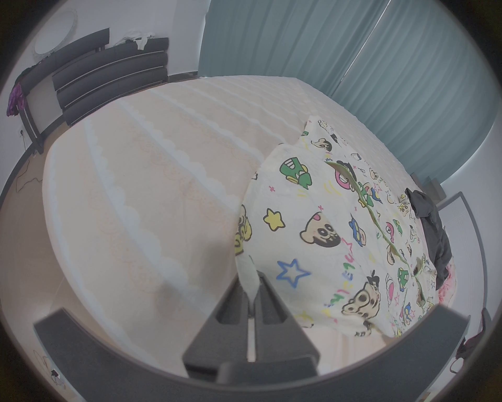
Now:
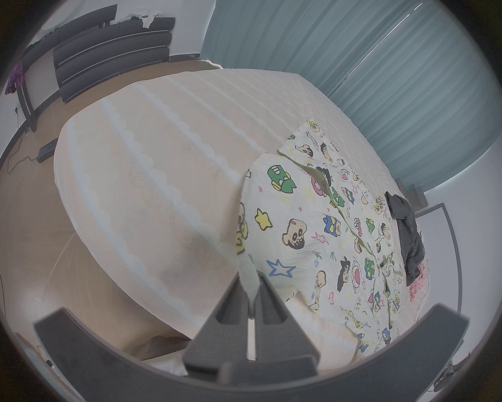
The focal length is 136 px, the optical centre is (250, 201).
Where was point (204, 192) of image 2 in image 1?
[170, 212]
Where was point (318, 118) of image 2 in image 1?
[323, 115]
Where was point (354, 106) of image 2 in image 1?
[357, 104]
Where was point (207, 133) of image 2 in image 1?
[183, 138]
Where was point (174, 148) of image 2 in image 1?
[141, 160]
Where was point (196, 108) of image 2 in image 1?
[176, 114]
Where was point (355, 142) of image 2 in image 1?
[365, 138]
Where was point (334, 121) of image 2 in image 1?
[339, 118]
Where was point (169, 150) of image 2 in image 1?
[135, 163]
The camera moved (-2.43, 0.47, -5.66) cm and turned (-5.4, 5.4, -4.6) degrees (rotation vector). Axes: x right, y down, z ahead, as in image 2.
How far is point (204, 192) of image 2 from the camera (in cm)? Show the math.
Match in image 1: (170, 212)
Lens distortion: too large to triangulate
Estimated depth ≈ 15.5 cm
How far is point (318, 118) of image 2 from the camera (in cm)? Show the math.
Match in image 1: (323, 115)
Lens distortion: too large to triangulate
Estimated depth ≈ 45.4 cm
